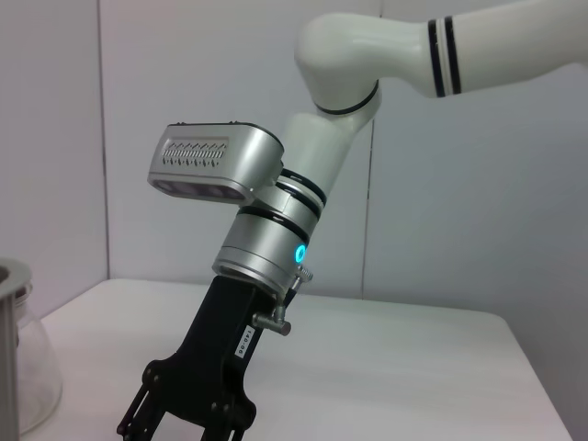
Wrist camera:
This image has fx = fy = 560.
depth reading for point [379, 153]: 78.5cm
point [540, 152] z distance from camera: 76.1cm
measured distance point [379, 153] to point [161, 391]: 51.0cm
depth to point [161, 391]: 37.1cm
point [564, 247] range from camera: 78.3cm
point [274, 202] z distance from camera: 40.4cm
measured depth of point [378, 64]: 40.9cm
